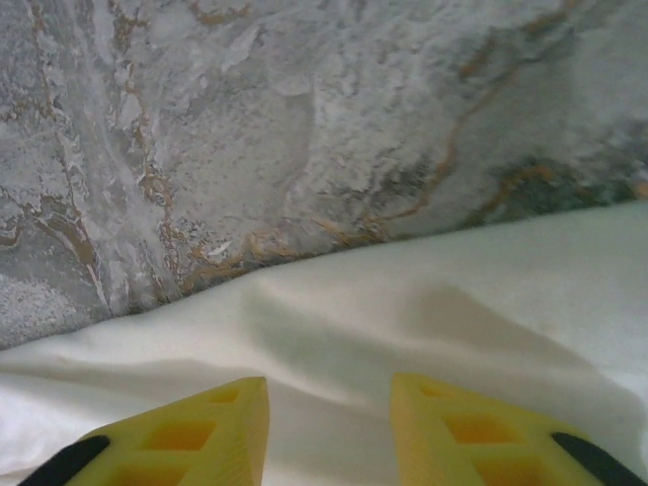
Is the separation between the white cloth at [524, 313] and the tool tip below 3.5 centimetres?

nope

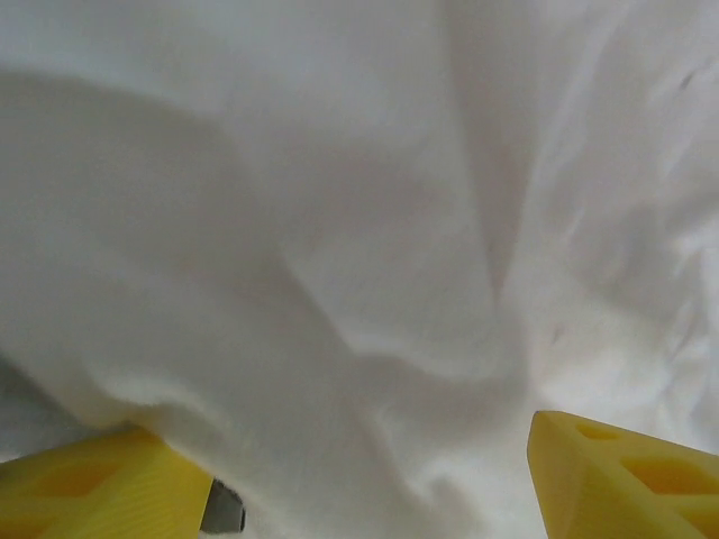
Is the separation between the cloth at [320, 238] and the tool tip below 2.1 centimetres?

nope

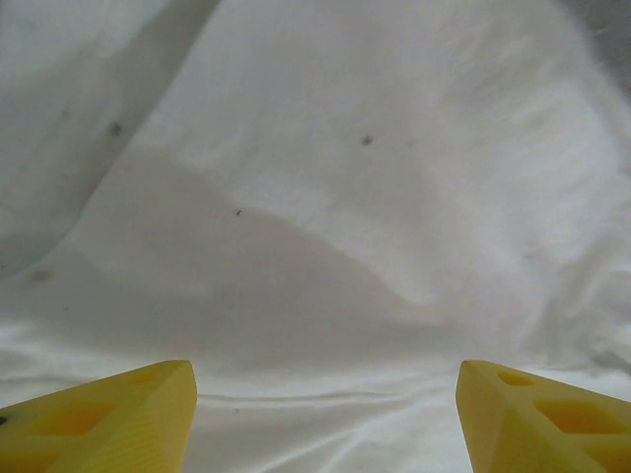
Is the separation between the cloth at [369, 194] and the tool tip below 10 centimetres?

yep

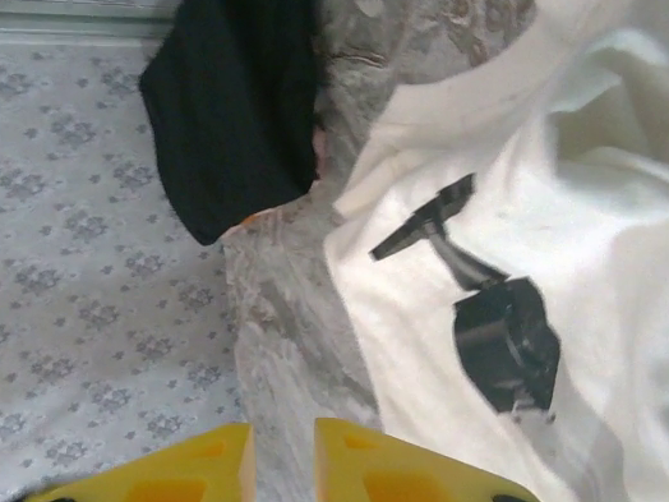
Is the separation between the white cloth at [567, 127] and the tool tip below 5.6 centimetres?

nope

